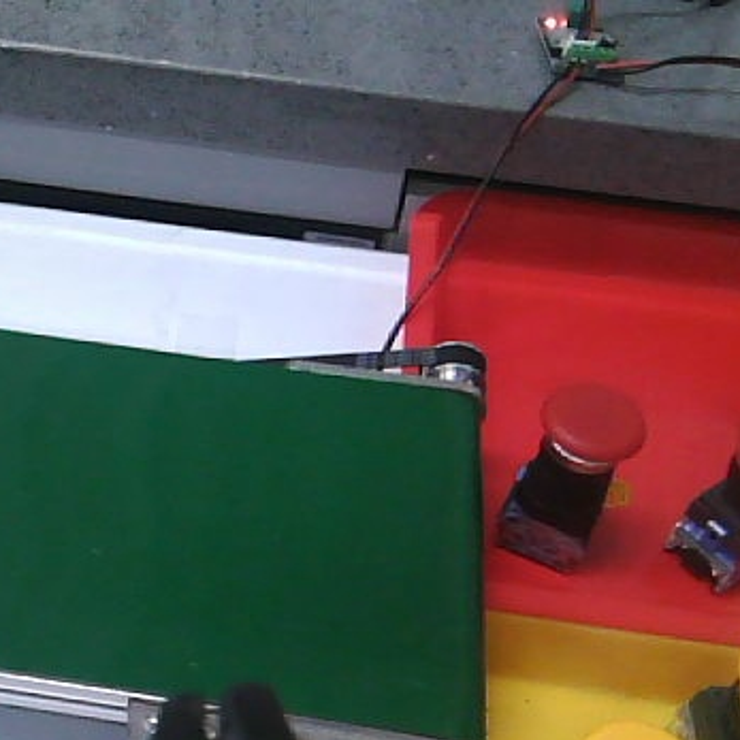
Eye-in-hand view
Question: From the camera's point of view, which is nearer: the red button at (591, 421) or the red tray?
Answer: the red button

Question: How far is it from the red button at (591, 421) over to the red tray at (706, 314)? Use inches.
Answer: 7.8 in

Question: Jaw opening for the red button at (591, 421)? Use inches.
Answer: 1.4 in

